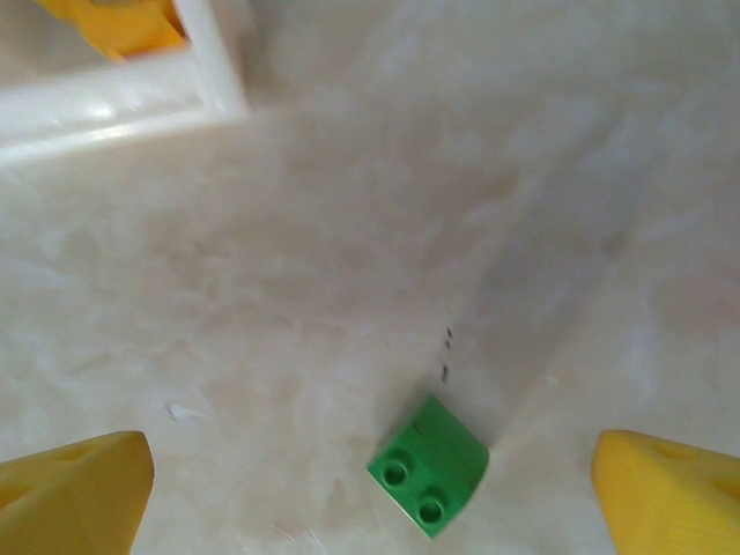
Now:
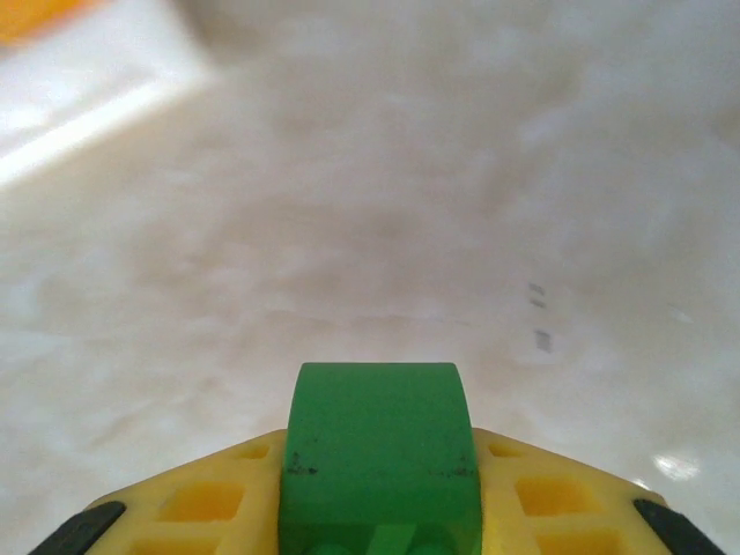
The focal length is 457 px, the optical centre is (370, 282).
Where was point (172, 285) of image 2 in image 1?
[174, 259]
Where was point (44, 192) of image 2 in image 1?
[95, 162]
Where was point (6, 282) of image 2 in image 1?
[43, 224]
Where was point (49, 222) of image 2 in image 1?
[91, 186]
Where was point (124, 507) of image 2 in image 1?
on the gripper
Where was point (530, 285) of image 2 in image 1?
[445, 328]
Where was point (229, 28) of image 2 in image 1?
[272, 79]
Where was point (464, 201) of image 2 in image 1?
[412, 253]
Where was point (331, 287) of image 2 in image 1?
[295, 292]
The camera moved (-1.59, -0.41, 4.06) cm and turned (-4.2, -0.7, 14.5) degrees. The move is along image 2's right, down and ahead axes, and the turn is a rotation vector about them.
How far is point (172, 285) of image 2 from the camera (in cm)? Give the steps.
Same point in image 1: (174, 259)
Lens distortion: small
Without the rotation = (174, 259) rotated by (4.2, 0.7, -14.5) degrees = (176, 275)
Parallax in y = 275 - 285 = -10 px
Pixels from centre = 275 - 282 = -7 px
Depth = (focal length · move down - pixels from centre · move ahead) / parallax = (457 · (-0.41) - (-7) · 4.06) / (-10) = (-187.37 - (-28.42)) / (-10) = -158.95 / (-10) = 15.9 cm
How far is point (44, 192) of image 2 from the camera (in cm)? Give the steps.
Same point in image 1: (95, 162)
Lens distortion: small
Without the rotation = (95, 162) rotated by (4.2, 0.7, -14.5) degrees = (72, 200)
Parallax in x = 72 - 44 = 28 px
Pixels from centre = 72 - 370 = -298 px
Depth = (focal length · move right - pixels from centre · move ahead) / parallax = (457 · (-1.59) - (-298) · 4.06) / 28 = (-726.63 - (-1209.88)) / 28 = 483.25 / 28 = 17.3 cm
